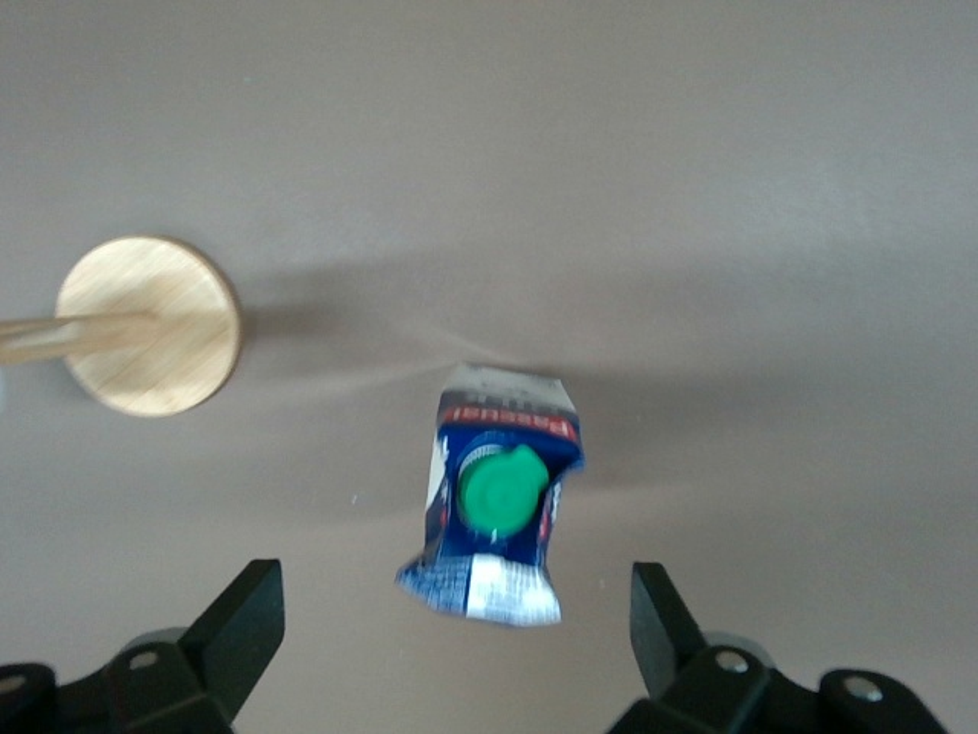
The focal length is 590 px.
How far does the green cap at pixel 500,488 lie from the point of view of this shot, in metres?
About 0.227 metres.

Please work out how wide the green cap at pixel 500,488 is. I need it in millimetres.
It's about 35 millimetres across.

